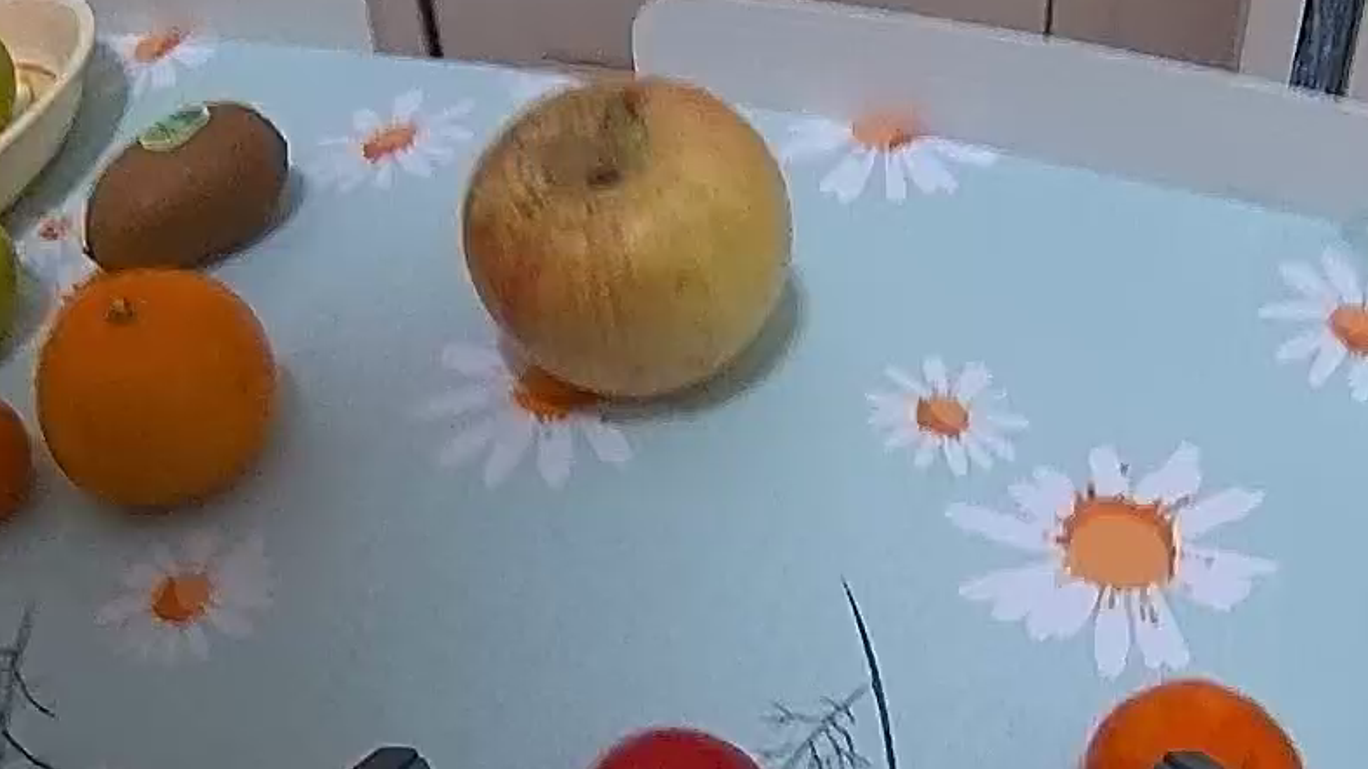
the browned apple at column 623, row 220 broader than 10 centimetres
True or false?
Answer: False
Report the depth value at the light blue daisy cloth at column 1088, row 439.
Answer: 28.3 centimetres
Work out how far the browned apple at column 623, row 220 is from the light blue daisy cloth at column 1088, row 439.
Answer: 11.2 centimetres
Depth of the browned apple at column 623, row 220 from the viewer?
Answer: 25.7 centimetres
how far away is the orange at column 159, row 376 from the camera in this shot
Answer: 25.6 centimetres
